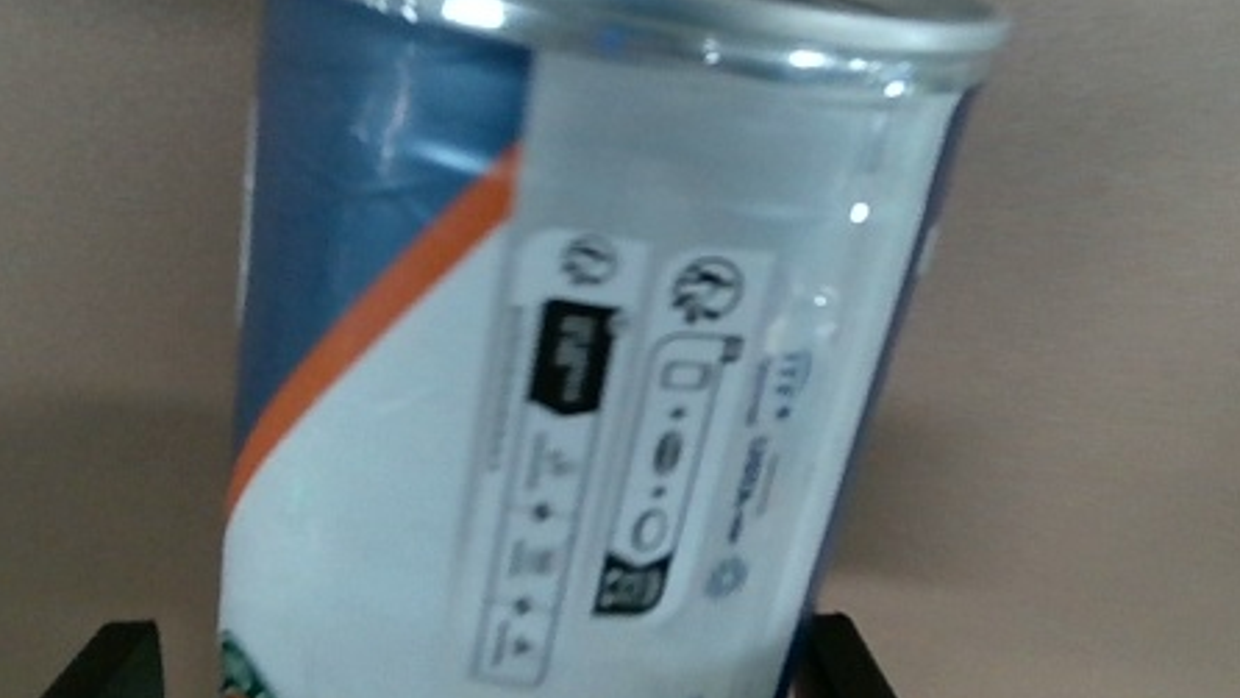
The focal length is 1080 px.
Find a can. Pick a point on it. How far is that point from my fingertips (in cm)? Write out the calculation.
Where the fingertips would meet: pixel (481, 635), depth ≈ 16.4 cm
Can: pixel (596, 184), depth ≈ 8.6 cm
Ahead = object depth - fingertip depth = 8.6 - 16.4 = -7.8 cm
Right of the fingertips ≈ 1.4 cm
Down from the fingertips ≈ -6.4 cm
Total distance = √(ahead² + right² + down²) = √((-7.8)² + 1.4² + (-6.4)²) = 10.2 cm
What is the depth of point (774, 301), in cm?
9.3
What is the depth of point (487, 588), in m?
0.098
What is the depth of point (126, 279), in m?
0.172
